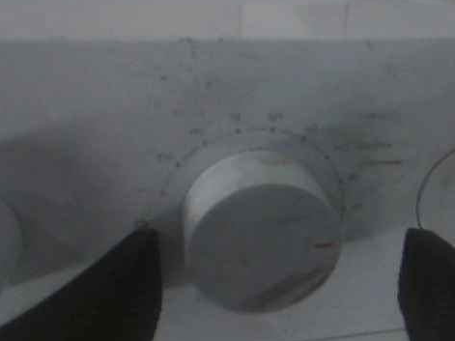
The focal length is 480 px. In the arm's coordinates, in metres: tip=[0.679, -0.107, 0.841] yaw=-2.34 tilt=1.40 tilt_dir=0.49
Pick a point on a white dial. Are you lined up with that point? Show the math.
White dial: at (261, 229)
Where the gripper would land, going straight down: (278, 267)
Gap right in the picture ≈ 0.010 m (measured in the arm's xy plane; from this camera angle, the point appears left of the landing spot)
Gap up in the picture ≈ 0.013 m
Picture right, in the arm's axes = (cos(yaw), sin(yaw)) = (cos(-2.34), sin(-2.34)) = (-0.696, -0.718)
Picture up, in the arm's axes = (-sin(yaw), cos(yaw)) = (0.718, -0.696)
Move = gap right × picture right + gap up × picture up = 0.010 × (-0.696, -0.718) + 0.013 × (0.718, -0.696) = (0.002, -0.016) m
Target = tip + move = (0.679, -0.107) + (0.002, -0.016) = (0.681, -0.123) m
Distance to move = √(0.002² + (-0.016)²) = 0.016 m
Lined up (within 0.02 m)? 0.016 < 0.02, so yes
